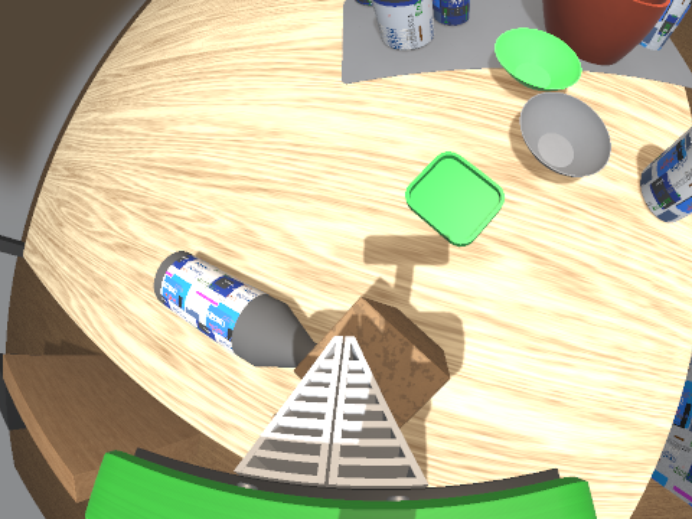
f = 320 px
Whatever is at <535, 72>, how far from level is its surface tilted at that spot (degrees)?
2

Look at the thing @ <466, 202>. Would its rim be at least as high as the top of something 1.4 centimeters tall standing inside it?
no

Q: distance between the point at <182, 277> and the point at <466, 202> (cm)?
29.5

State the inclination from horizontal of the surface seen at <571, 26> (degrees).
79

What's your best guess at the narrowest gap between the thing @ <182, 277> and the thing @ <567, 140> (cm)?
25.5

